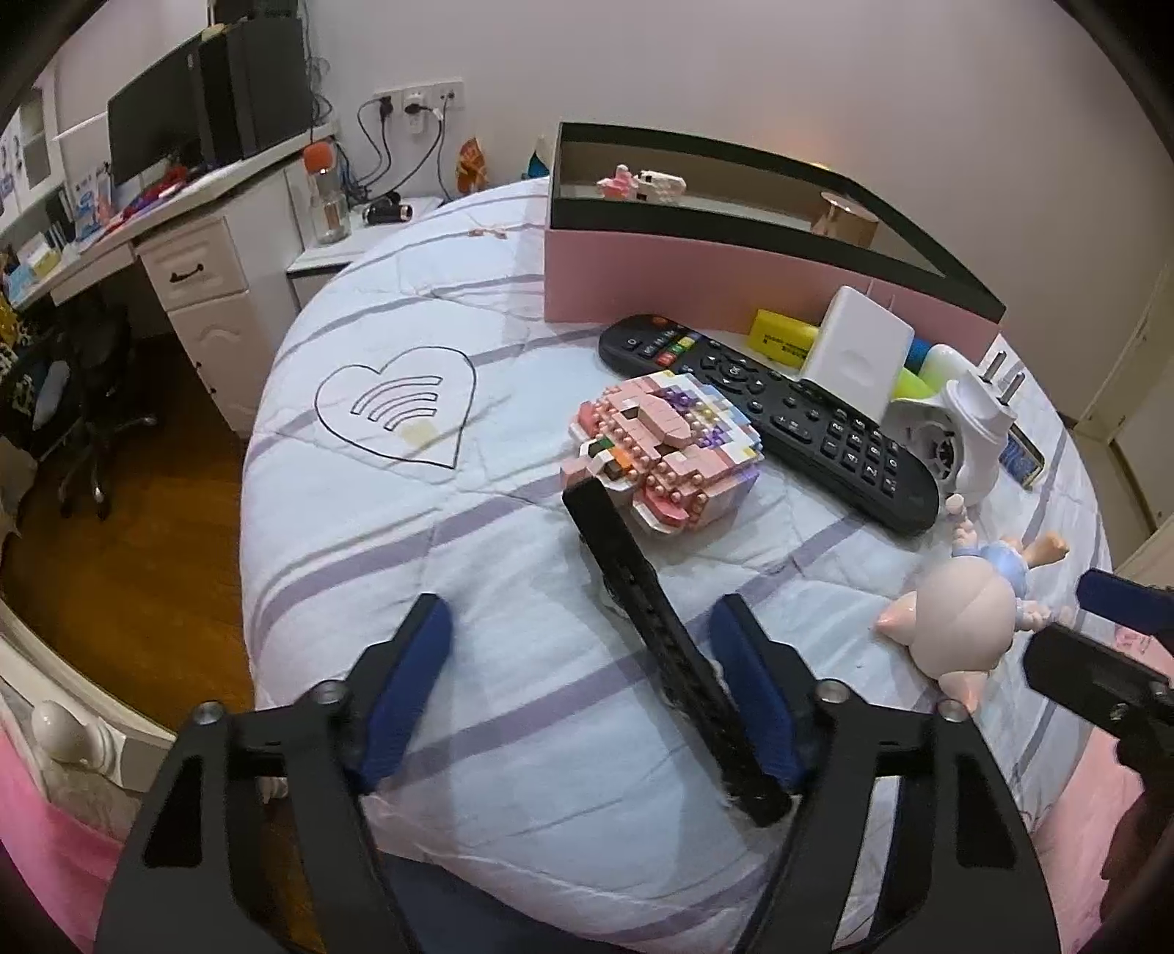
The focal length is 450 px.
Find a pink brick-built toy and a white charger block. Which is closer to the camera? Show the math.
Pink brick-built toy: pixel (670, 448), depth ≈ 12.6 cm
White charger block: pixel (858, 352), depth ≈ 15.4 cm
Comparison: 12.6 < 15.4
Closer: pink brick-built toy
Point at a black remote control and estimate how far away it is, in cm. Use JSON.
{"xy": [808, 428], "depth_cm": 15.0}
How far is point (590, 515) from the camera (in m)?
0.111
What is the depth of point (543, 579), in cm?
12.1
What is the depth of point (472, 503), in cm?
13.5
